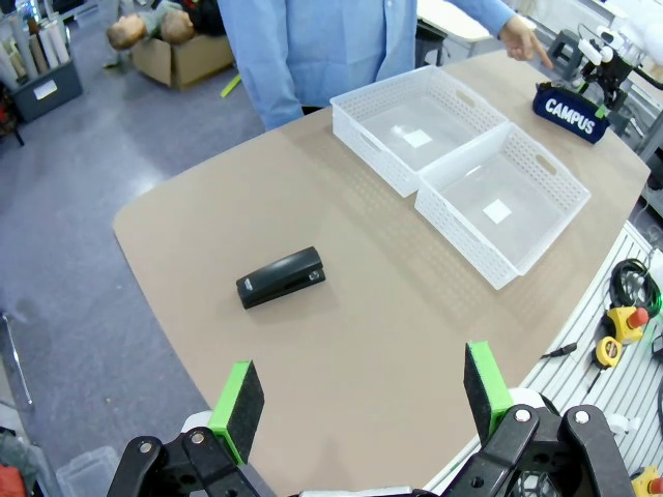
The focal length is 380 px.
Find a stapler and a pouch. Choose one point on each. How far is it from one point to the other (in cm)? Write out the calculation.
Stapler: at (281, 275), depth ~ 47.7 cm
Pouch: at (570, 113), depth ~ 77.7 cm
Gap in the image plane ~ 77.3 cm
Depth gap = 77.7 - 47.7 = 30.0 cm
Distance = sqrt(gap in the image plane**2 + depth gap**2) = sqrt(77.3**2 + 30.0**2) = 82.9 cm
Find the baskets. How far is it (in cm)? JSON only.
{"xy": [461, 238], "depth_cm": 54.5}
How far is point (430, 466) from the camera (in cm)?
40.7
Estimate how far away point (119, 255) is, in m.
1.522
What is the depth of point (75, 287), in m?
1.413
